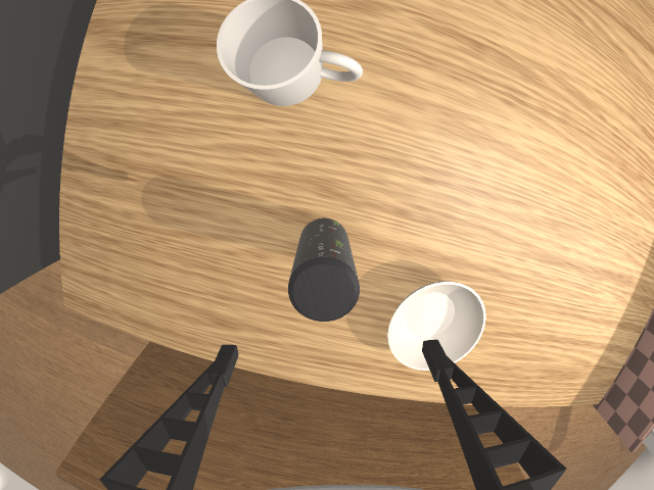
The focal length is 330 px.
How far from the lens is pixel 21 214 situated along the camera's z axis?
390mm

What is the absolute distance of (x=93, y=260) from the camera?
14.58 inches

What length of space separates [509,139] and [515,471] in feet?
2.75

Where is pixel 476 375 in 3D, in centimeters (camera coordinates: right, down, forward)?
(22.2, 19.3, 42.7)

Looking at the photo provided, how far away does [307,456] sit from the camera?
61.1cm

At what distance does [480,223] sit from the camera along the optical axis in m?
0.36

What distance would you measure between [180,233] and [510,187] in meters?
0.39

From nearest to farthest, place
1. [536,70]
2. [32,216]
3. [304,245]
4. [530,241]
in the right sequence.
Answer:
[304,245], [536,70], [530,241], [32,216]

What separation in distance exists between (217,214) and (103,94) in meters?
0.22

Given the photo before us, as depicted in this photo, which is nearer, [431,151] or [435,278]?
[431,151]

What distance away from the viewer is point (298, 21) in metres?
0.24

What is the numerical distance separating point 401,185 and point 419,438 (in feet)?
2.30

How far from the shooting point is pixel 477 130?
32.7cm

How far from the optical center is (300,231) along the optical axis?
1.184ft

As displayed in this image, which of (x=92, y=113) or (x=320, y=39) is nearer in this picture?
(x=320, y=39)

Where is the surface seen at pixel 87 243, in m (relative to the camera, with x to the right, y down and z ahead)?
(-0.323, -0.002, 0.363)

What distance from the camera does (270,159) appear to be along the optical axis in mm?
337

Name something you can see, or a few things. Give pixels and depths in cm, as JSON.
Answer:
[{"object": "bowl", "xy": [438, 321], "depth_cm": 39.3}, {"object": "mug", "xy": [278, 51], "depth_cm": 29.9}, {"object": "can", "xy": [324, 273], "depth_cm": 23.2}]
